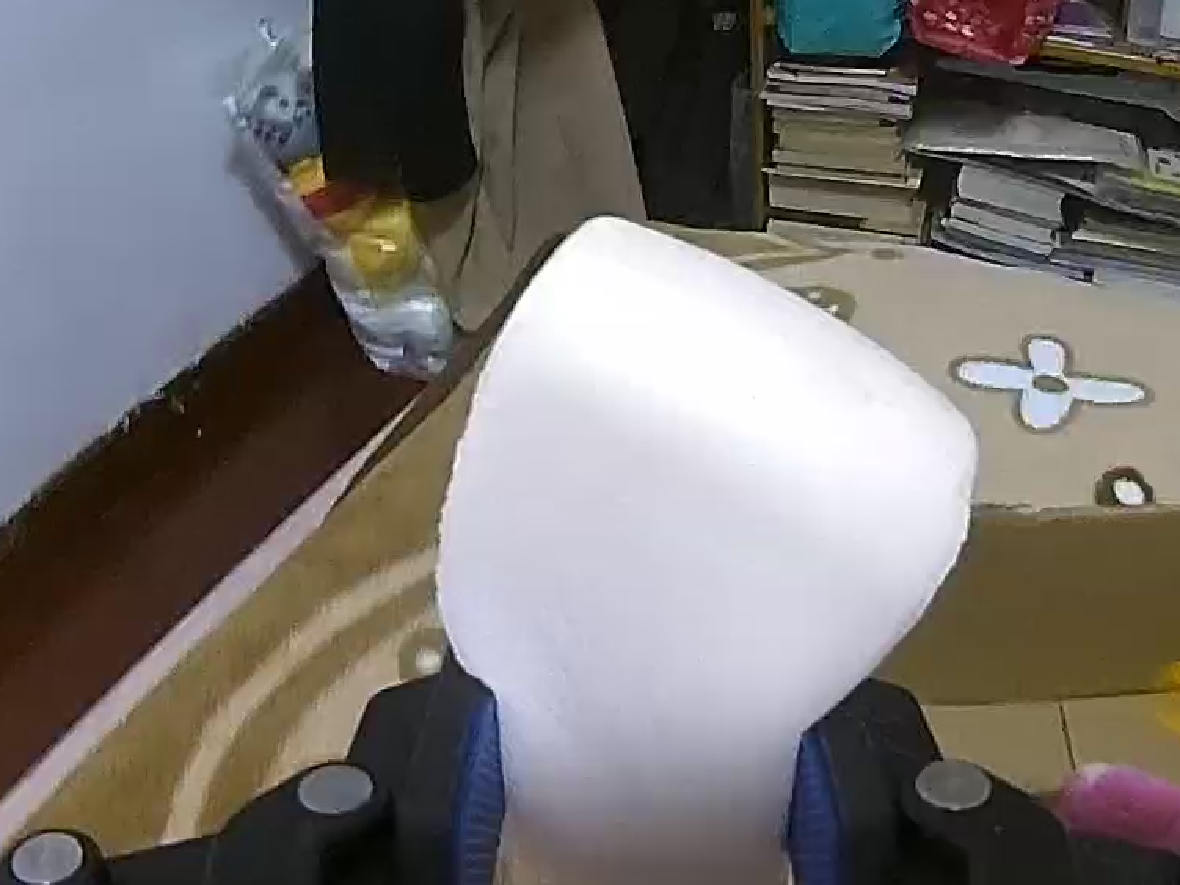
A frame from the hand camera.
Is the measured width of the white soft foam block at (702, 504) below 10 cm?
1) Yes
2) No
1)

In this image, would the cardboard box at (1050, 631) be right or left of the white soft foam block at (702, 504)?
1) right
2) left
1)

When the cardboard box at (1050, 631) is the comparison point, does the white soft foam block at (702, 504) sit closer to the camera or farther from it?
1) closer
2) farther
1)

